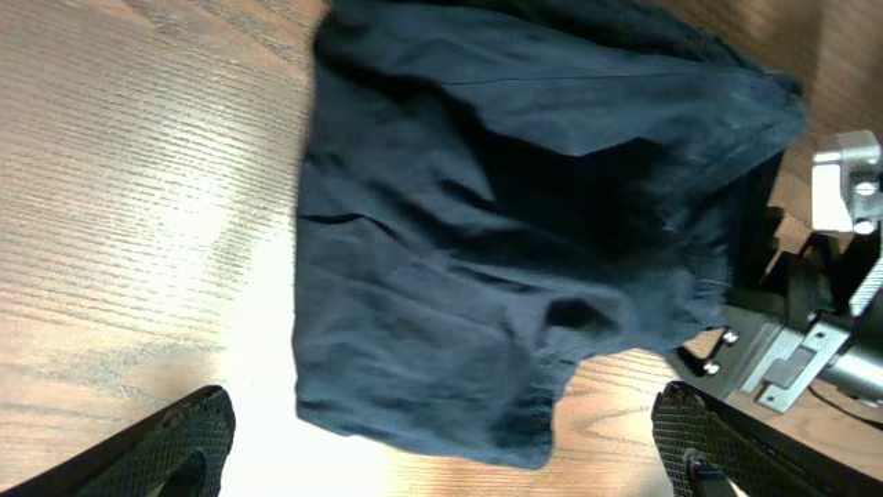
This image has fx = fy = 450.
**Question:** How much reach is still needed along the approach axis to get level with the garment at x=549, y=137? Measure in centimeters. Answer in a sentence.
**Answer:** Counting only the direction the gripper points, the garment at x=549, y=137 is ahead of the jaw tips by 19.2 cm.

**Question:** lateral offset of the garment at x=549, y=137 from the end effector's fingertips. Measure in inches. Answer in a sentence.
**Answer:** The TCP must translate sideways to align with the garment at x=549, y=137, by 2.4 in right.

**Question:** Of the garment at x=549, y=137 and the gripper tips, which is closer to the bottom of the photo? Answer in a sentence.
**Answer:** The gripper tips are nearer the bottom of the photo than the garment at x=549, y=137.

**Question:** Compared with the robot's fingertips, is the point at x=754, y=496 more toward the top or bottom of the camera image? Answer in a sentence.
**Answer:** The point at x=754, y=496 is closer to the bottom edge than the robot's fingertips.

